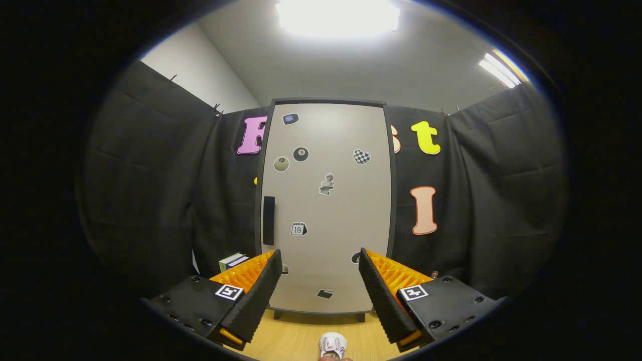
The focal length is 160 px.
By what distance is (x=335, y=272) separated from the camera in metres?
0.384

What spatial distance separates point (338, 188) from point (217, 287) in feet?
1.239

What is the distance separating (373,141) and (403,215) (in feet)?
1.845

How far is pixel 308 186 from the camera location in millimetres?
424

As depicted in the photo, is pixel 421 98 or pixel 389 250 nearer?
pixel 389 250

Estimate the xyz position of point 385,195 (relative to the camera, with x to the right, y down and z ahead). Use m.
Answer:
(0.160, 0.025, 0.414)

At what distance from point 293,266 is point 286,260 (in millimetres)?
27

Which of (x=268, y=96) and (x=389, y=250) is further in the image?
(x=268, y=96)

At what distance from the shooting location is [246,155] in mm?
953

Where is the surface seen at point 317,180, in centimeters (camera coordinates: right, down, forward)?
(-2.1, -2.0, 42.6)

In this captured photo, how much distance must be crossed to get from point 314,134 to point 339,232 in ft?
1.033

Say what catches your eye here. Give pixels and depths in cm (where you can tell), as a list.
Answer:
- white shoe (333, 345)
- dark vertical handle (269, 219): 38.7 cm
- wooden floor (296, 339)
- shoe cabinet (326, 211): 41.2 cm

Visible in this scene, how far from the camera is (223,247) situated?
30.48 inches

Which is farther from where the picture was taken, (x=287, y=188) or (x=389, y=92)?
(x=389, y=92)

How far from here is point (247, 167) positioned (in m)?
0.929

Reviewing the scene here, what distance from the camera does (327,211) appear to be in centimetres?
41.2

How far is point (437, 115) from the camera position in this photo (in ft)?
2.995

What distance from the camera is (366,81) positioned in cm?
235.4
